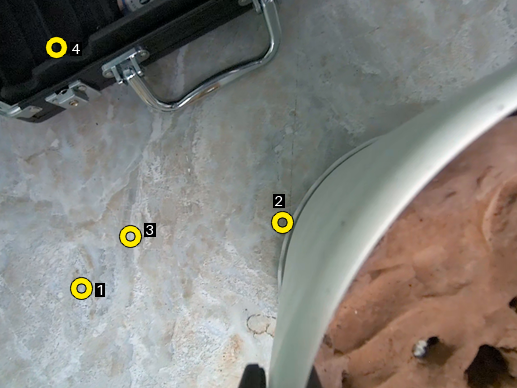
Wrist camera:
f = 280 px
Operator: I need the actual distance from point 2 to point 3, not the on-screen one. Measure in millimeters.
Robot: approx. 129 millimeters
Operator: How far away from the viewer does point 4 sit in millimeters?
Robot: approx. 226 millimeters
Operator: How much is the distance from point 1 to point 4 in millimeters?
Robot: approx. 179 millimeters
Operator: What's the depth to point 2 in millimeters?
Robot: approx. 229 millimeters
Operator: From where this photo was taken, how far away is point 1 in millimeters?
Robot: approx. 255 millimeters
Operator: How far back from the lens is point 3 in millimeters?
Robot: approx. 246 millimeters
